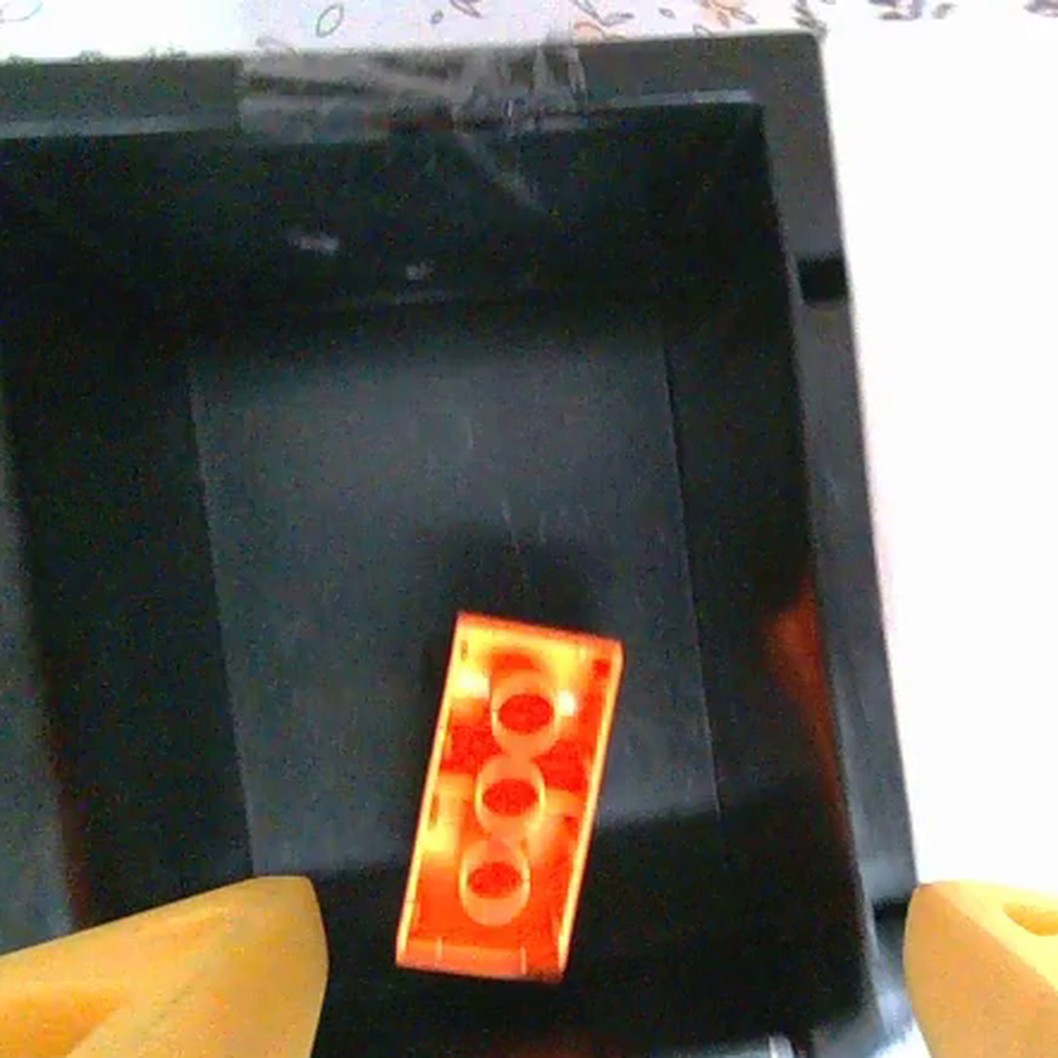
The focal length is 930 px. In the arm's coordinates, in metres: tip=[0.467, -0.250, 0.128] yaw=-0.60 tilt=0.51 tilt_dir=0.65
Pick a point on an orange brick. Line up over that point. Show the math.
Orange brick: pixel (507, 791)
Where the gripper would land: (573, 771)
Gap right in the image ~ -0.012 m
Gap up in the image ~ -0.003 m
Image right, in the arm's axes = (cos(yaw), sin(yaw)) = (cos(-0.60), sin(-0.60)) = (0.825, -0.565)
Image up, in the arm's axes = (-sin(yaw), cos(yaw)) = (0.565, 0.825)
Move = gap right * image right + gap up * image up = -0.012 * (0.825, -0.565) + (-0.003) * (0.565, 0.825) = (-0.012, 0.004) m
Goal = tip + move = (0.467, -0.250) + (-0.012, 0.004) = (0.455, -0.246) m
Distance to move = sqrt((-0.012)**2 + 0.004**2) = 0.013 m
Lined up before the move (within 0.02 m)? 0.013 < 0.02, so yes
